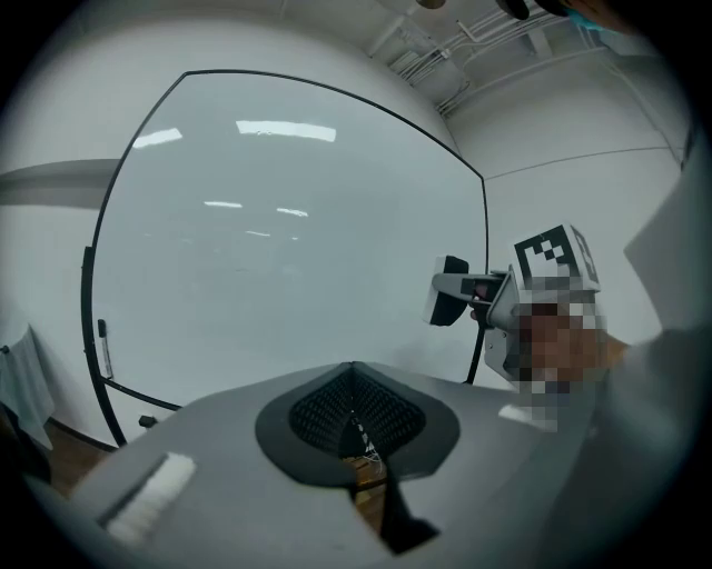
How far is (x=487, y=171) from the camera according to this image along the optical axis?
39.47 inches

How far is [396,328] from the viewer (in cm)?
39.4

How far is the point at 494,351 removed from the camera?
0.475 ft

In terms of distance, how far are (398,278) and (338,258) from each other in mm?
155

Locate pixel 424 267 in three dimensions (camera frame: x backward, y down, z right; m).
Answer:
(-0.427, -0.041, 0.187)

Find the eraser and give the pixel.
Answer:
(451,295)

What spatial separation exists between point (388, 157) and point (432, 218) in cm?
20.9

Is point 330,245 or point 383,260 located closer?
point 330,245

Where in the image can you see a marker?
(105,346)

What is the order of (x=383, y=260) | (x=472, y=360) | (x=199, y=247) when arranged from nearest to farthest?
(x=199, y=247) < (x=383, y=260) < (x=472, y=360)

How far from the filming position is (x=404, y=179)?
0.41m

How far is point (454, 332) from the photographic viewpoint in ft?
1.60

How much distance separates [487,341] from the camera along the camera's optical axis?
0.512 feet

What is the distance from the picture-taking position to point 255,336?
27.9cm

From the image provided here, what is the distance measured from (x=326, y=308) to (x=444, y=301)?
0.705 feet

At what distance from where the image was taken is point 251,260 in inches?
10.94

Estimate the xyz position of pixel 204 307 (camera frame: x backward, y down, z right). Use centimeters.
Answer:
(-24.4, 4.5, -27.4)

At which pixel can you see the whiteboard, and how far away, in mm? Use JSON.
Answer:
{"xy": [278, 222], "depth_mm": 294}

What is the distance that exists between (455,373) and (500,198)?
1.28m

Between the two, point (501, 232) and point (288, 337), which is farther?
point (501, 232)
